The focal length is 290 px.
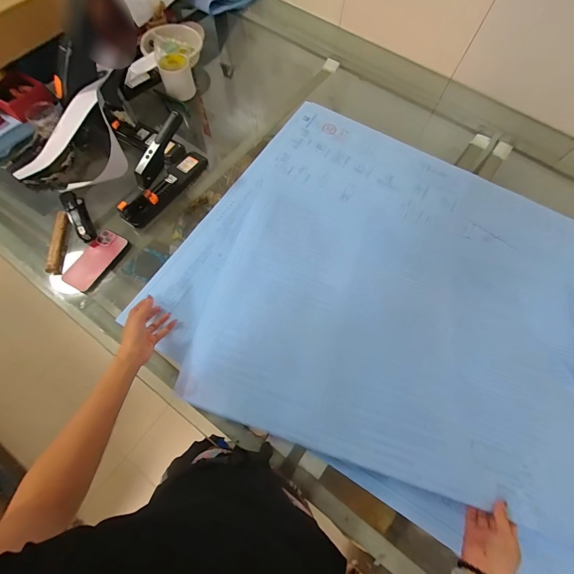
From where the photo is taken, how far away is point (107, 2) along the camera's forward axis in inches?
33.41

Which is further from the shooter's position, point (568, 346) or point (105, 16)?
point (105, 16)

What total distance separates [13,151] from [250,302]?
83.9 centimetres

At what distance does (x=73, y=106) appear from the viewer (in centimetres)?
82.3

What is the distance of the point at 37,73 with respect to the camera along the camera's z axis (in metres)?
0.839

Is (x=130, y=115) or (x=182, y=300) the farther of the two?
(x=130, y=115)

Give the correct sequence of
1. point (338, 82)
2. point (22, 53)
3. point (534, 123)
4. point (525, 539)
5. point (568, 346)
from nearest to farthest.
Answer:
point (525, 539) → point (568, 346) → point (22, 53) → point (534, 123) → point (338, 82)

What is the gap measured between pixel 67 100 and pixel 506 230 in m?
1.289

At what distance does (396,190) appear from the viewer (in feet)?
2.751

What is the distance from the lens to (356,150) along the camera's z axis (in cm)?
89.2

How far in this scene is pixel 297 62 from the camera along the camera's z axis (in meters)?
1.500

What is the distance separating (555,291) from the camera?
2.372 feet

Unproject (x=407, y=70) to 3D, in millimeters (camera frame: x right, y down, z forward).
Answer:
(474, -854, 1150)

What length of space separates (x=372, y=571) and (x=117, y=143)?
1410 mm

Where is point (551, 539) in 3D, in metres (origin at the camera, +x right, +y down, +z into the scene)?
(0.495, 0.472, 0.544)

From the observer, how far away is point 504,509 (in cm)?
47.5

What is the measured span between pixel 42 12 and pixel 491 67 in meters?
1.362

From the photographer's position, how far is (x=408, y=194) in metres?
0.836

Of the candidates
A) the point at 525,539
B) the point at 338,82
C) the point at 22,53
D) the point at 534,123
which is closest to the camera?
the point at 525,539

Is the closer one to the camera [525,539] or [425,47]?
[525,539]

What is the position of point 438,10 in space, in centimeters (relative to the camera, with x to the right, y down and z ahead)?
(52.0, -94.7, 99.7)

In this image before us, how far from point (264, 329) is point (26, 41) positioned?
3.416 feet

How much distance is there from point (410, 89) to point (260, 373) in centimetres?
126.9
